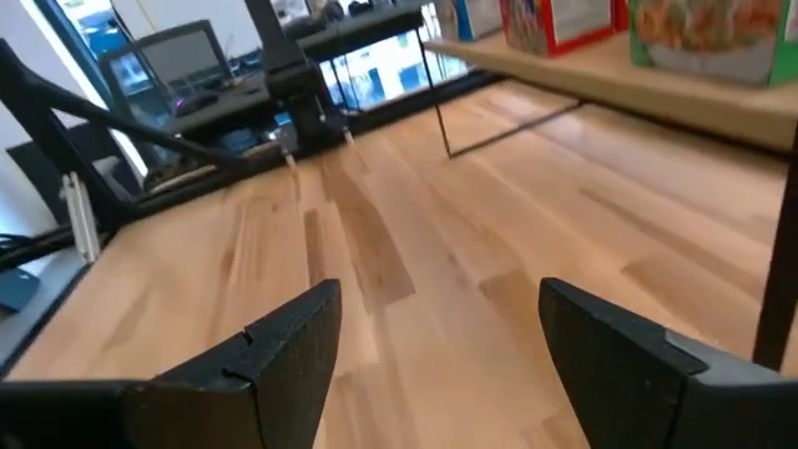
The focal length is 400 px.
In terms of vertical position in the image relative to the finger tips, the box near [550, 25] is further up.
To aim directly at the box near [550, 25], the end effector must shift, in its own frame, up.
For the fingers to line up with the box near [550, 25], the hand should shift 7.4 cm right.
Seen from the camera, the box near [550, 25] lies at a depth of 23.7 cm.
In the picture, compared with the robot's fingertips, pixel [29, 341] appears lower.
